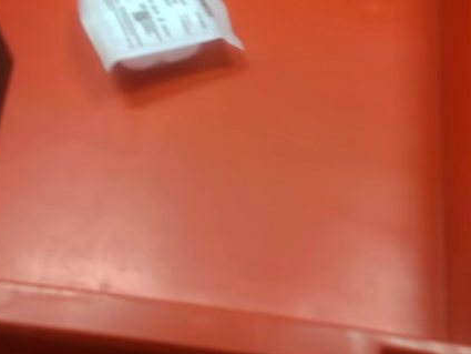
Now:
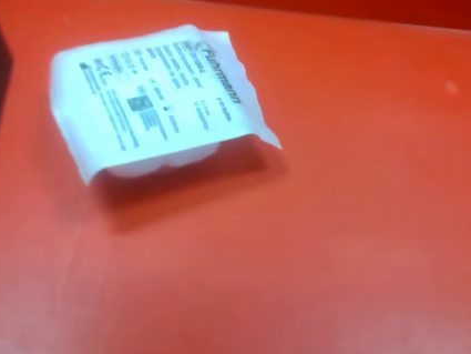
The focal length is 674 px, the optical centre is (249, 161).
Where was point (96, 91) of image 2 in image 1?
[111, 7]
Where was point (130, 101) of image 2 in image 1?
[134, 14]
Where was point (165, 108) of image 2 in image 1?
[159, 19]
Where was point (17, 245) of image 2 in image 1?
[60, 115]
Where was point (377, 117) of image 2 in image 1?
[316, 27]
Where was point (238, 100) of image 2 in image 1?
[212, 14]
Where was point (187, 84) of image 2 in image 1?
[175, 3]
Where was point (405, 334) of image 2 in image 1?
[322, 172]
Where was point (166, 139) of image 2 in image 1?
[161, 41]
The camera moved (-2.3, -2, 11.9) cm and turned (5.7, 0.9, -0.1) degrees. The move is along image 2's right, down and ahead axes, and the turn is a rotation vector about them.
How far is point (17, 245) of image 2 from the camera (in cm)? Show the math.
Same point in image 1: (60, 115)
Lens distortion: small
Without the rotation = (60, 115) rotated by (-5.7, -0.9, 0.1) degrees = (49, 182)
Shift in y = 182 - 245 = -63 px
Pixels from centre = 182 - 161 = 21 px
Depth = (focal length × move down - pixels from centre × move ahead) / shift = (674 × (-2) - 21 × 11.9) / (-63) = (-1348 - 249.9) / (-63) = -1597.9 / (-63) = 25.4 cm
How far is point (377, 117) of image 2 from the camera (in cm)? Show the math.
Same point in image 1: (316, 27)
Lens distortion: small
Without the rotation = (316, 27) rotated by (-5.7, -0.9, 0.1) degrees = (305, 96)
Shift in x = 305 - 377 = -72 px
Pixels from centre = 305 - 249 = 56 px
Depth = (focal length × move right - pixels from centre × move ahead) / shift = (674 × (-2.3) - 56 × 11.9) / (-72) = (-1550.2 - 666.4) / (-72) = -2216.6 / (-72) = 30.8 cm
